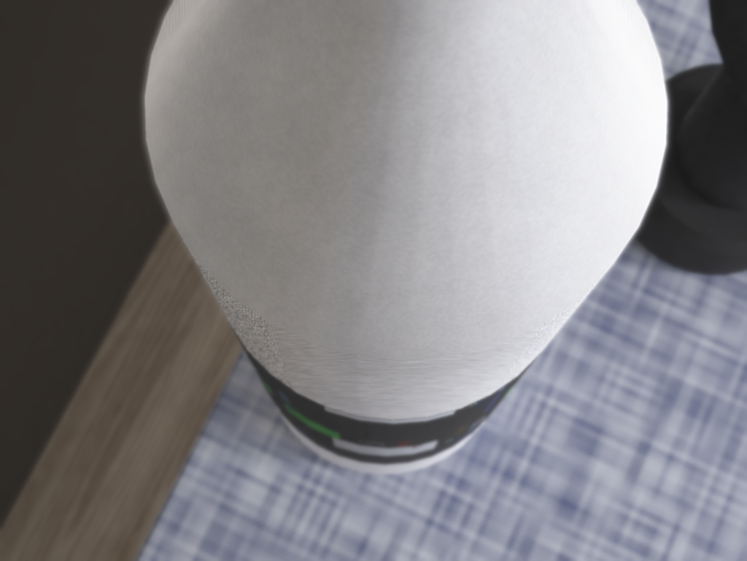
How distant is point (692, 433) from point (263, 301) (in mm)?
271

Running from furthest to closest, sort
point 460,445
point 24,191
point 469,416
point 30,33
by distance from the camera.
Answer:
point 24,191 > point 30,33 > point 460,445 > point 469,416

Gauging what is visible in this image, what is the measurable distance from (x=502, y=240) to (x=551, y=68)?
28 millimetres

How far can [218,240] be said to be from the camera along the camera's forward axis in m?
0.175

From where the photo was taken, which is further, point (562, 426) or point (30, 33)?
point (30, 33)

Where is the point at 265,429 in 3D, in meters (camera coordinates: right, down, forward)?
(-0.039, 0.054, 0.407)

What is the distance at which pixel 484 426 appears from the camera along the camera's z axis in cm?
40.8

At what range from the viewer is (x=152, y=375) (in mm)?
1025

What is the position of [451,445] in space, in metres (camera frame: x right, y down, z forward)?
(0.025, 0.052, 0.357)

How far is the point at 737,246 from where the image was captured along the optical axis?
391mm

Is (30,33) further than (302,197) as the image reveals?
Yes

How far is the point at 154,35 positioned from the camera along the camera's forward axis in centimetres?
82.9

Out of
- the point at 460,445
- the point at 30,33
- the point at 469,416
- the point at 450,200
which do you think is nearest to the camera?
the point at 450,200

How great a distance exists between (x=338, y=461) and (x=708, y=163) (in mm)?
160

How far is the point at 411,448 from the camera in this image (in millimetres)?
321

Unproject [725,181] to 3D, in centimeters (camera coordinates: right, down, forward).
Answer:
(11.7, -3.3, 37.3)

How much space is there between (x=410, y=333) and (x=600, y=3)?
56 millimetres

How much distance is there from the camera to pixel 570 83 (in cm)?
15.1

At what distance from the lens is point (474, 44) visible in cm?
13.5

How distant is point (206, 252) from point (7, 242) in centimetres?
60.6

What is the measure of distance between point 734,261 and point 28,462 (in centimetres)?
74.0

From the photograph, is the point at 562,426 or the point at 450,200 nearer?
the point at 450,200

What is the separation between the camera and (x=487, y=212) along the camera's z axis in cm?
15.7
